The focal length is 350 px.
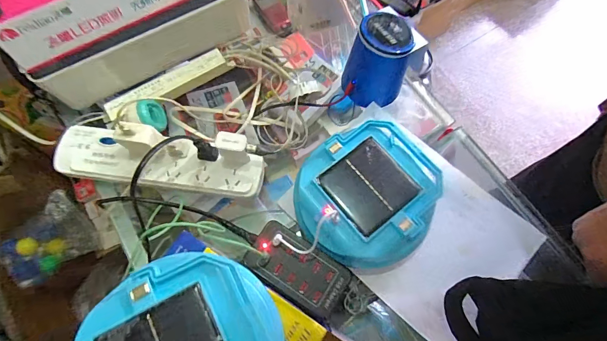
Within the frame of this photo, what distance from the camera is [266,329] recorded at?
0.30 meters

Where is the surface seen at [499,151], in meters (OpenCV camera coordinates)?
(0.798, -0.079, 1.418)

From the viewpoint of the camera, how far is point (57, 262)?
951 mm

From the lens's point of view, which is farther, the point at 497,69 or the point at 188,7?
the point at 497,69

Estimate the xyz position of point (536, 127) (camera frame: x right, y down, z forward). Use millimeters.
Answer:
(955, -177, 1424)

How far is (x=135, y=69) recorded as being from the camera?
0.53 meters

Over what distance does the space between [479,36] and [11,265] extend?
190.4 centimetres

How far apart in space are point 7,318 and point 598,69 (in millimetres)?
2257

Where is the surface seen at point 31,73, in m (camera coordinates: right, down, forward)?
(-0.333, -0.118, 0.440)

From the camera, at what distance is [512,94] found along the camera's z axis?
1.49 metres

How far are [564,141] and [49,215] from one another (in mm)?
1780

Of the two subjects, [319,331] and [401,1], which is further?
[401,1]

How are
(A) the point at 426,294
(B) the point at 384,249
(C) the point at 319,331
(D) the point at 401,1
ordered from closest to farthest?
1. (C) the point at 319,331
2. (B) the point at 384,249
3. (A) the point at 426,294
4. (D) the point at 401,1

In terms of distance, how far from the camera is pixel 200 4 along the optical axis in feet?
1.58

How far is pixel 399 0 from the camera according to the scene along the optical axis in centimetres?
128.3

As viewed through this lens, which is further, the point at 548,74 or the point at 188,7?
the point at 548,74

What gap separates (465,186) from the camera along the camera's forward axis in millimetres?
494

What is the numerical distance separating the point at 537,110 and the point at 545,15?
0.55 m

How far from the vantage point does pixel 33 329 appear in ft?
3.13

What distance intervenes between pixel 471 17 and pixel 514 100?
0.45 metres

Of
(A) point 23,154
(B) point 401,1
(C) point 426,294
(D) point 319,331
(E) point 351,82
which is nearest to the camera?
(D) point 319,331

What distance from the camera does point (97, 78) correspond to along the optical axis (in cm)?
49.5

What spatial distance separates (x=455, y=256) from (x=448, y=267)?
1.8cm
